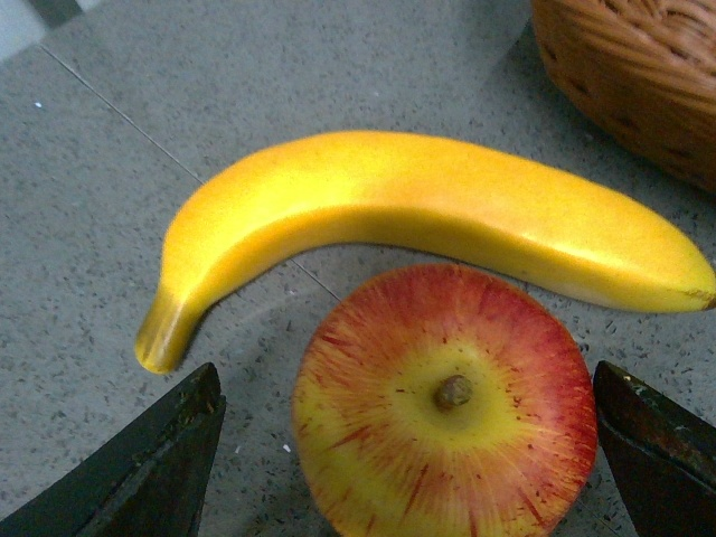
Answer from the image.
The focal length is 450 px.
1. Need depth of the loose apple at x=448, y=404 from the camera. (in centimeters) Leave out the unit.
9.0
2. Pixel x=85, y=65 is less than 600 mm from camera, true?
yes
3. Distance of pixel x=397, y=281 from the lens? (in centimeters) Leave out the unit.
10.1
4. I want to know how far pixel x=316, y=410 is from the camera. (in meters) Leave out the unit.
0.090
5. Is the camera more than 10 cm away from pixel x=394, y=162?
yes
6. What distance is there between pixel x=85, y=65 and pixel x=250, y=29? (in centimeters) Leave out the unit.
9.6
